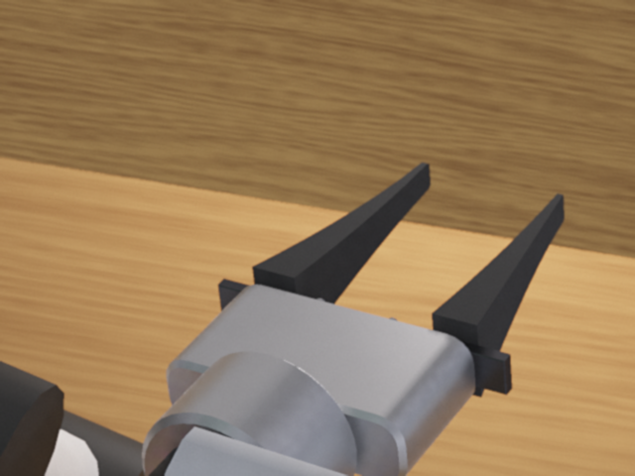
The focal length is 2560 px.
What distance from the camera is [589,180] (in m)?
2.271

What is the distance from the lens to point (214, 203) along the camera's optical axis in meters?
1.473

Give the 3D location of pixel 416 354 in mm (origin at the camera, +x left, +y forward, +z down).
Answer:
(-39, 1009, 46)

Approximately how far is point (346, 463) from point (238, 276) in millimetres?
478

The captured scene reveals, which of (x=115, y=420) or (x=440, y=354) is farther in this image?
(x=115, y=420)

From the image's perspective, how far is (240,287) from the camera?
1.073 meters

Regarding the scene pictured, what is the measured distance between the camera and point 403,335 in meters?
1.020

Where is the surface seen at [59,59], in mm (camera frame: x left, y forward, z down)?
(235, 2327, -162)

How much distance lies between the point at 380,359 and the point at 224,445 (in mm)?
250

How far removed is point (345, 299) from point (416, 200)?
30.8cm

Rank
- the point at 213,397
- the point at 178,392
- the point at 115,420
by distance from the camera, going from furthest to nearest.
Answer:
the point at 115,420 → the point at 178,392 → the point at 213,397

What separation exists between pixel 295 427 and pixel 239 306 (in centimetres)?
9.8

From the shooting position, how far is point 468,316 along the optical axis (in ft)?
3.364

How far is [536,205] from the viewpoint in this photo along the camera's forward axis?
226.0cm

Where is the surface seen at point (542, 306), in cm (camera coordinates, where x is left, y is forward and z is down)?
(-12.7, 144.3, 3.9)

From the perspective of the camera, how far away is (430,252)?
4.785 feet

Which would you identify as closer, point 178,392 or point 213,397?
point 213,397

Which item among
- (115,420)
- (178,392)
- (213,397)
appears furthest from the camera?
(115,420)

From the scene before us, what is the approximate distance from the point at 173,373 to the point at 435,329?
0.351ft

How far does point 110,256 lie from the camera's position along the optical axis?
57.41 inches

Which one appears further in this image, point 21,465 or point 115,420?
point 115,420

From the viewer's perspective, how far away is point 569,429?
4.628ft

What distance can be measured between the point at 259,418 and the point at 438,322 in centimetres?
10.6
